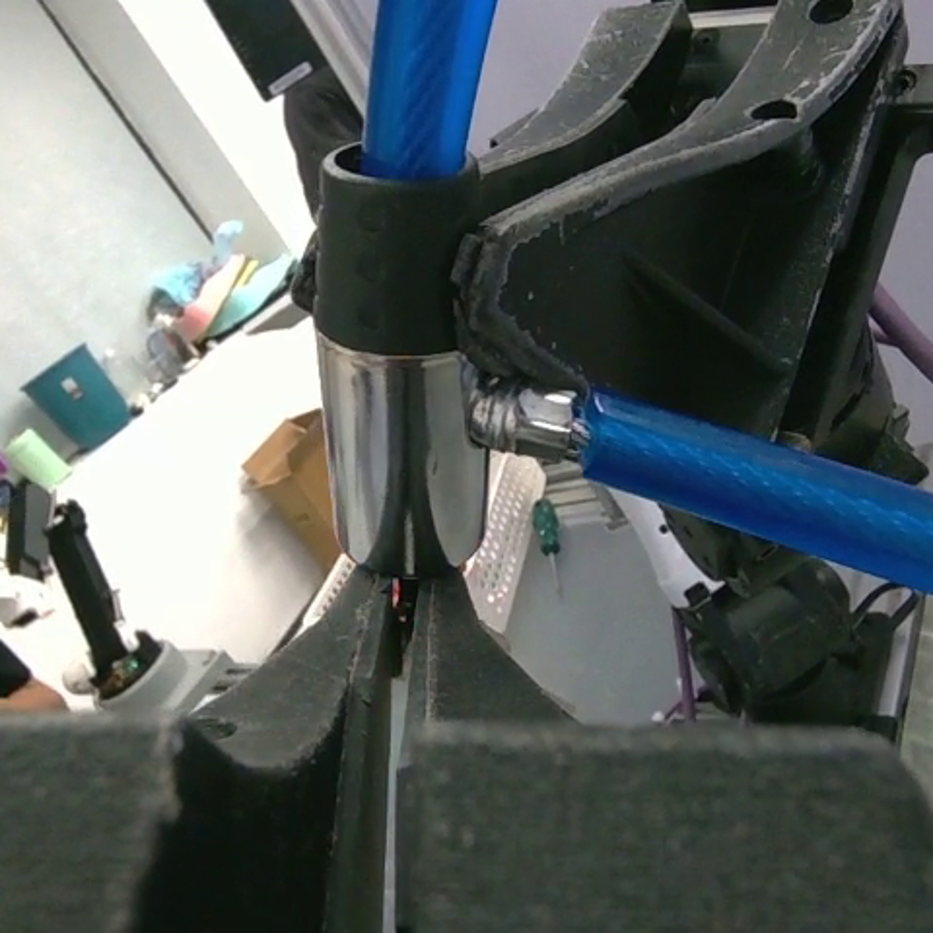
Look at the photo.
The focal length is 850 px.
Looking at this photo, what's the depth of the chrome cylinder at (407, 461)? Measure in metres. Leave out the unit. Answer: 0.117
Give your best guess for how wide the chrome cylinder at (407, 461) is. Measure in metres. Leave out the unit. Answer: 0.021
